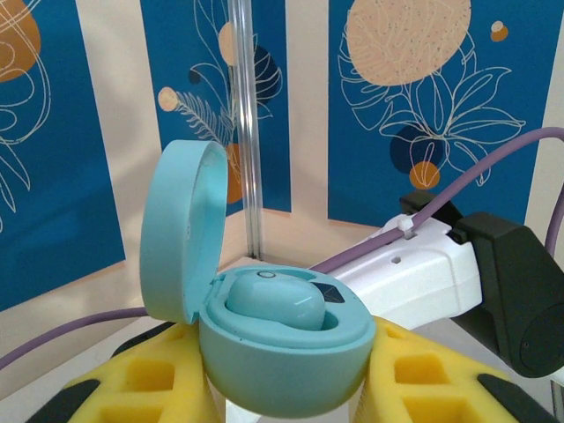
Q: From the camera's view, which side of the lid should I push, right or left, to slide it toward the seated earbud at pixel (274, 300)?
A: left
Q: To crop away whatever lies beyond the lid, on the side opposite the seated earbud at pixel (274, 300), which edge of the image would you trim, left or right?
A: left
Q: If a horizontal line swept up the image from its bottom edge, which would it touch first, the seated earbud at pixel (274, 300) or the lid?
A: the seated earbud
